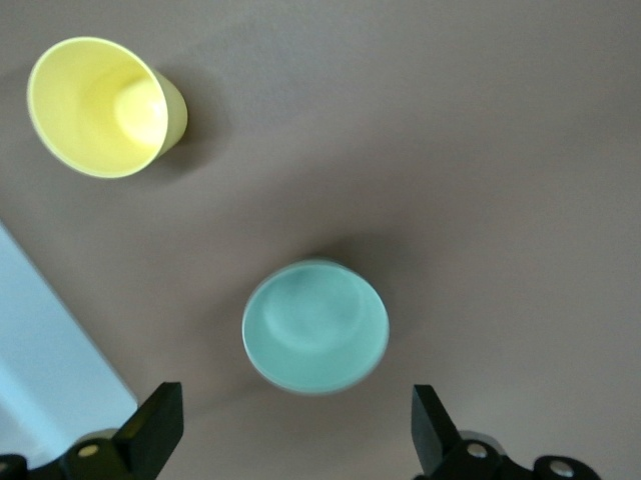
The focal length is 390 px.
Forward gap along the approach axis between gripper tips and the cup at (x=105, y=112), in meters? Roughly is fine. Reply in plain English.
The forward offset of the cup at (x=105, y=112) from the gripper's fingertips along the gripper's axis is 0.12 meters.
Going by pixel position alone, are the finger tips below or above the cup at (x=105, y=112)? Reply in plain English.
In the image, the finger tips are below the cup at (x=105, y=112).
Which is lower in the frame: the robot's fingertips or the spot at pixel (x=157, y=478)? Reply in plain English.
In the frame, the spot at pixel (x=157, y=478) appears lower than the robot's fingertips.
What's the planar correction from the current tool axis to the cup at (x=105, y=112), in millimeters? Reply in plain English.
The alignment correction needed for the cup at (x=105, y=112) in the end effector's frame is 143 millimeters left and 145 millimeters up.
